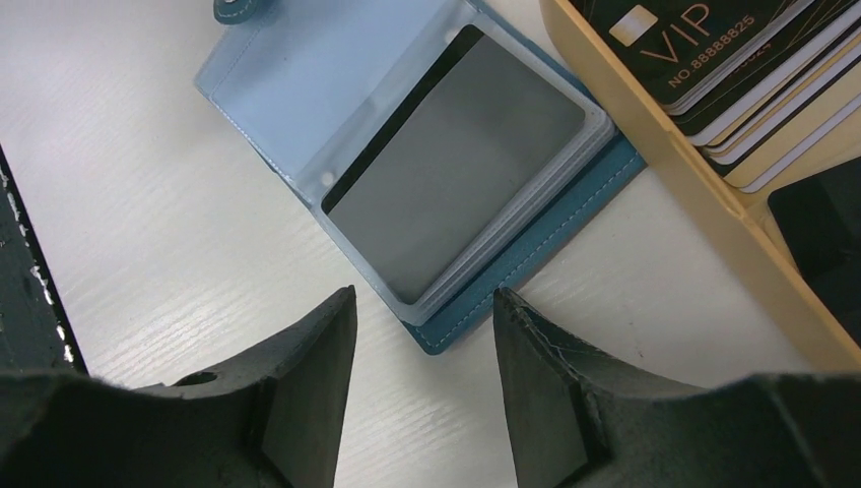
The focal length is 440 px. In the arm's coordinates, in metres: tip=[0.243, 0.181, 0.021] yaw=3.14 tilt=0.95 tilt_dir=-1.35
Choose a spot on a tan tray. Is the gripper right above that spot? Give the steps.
Tan tray: pixel (730, 216)
Going straight down, the gripper lands at: (425, 294)
Offset right in the picture ~ 0.083 m
Offset up in the picture ~ 0.022 m
Picture right, in the arm's axes = (cos(yaw), sin(yaw)) = (cos(3.14), sin(3.14)) = (-1.000, 0.002)
Picture up, in the arm's axes = (-sin(yaw), cos(yaw)) = (-0.002, -1.000)
Move = offset right * picture right + offset up * picture up = 0.083 * (-1.000, 0.002) + 0.022 * (-0.002, -1.000) = (-0.083, -0.022) m
Goal = tip + move = (0.243, 0.181) + (-0.083, -0.022) = (0.160, 0.159) m
Length of the move = sqrt((-0.083)**2 + (-0.022)**2) = 0.086 m
Lined up (within 0.02 m)? 0.086 >= 0.02, so no
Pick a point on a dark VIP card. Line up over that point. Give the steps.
Dark VIP card: pixel (673, 38)
Going straight down, the gripper lands at: (425, 294)
Offset right in the picture ~ 0.076 m
Offset up in the picture ~ 0.074 m
Picture right, in the arm's axes = (cos(yaw), sin(yaw)) = (cos(3.14), sin(3.14)) = (-1.000, 0.002)
Picture up, in the arm's axes = (-sin(yaw), cos(yaw)) = (-0.002, -1.000)
Move = offset right * picture right + offset up * picture up = 0.076 * (-1.000, 0.002) + 0.074 * (-0.002, -1.000) = (-0.076, -0.074) m
Goal = tip + move = (0.243, 0.181) + (-0.076, -0.074) = (0.167, 0.107) m
Length of the move = sqrt((-0.076)**2 + (-0.074)**2) = 0.106 m
Lined up already (within 0.02 m)? 0.106 >= 0.02, so no
